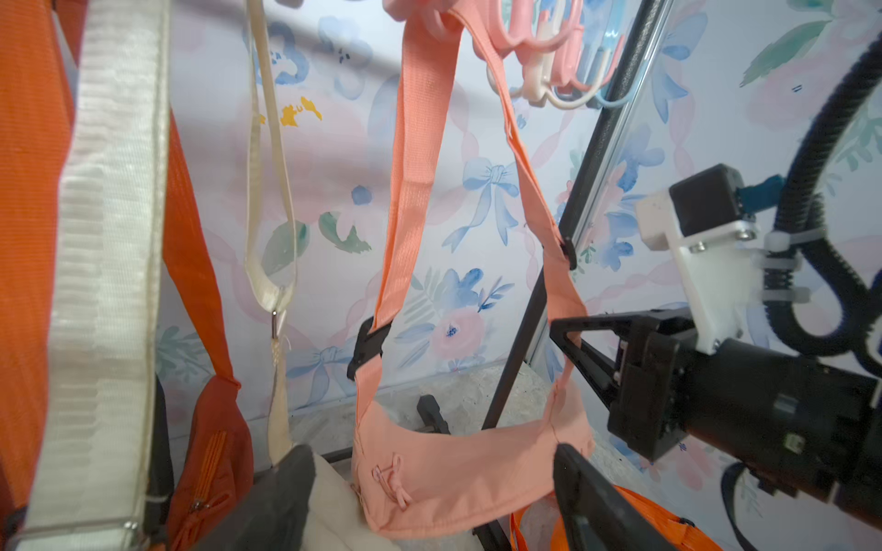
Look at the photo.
**Question:** Left or right of the gripper: the cream strap @ (90, 483)?
**Answer:** left

**Question:** How far must the jaws travel forward to reach the level of the cream strap @ (90, 483)? A rough figure will do.
**Answer:** 5 millimetres

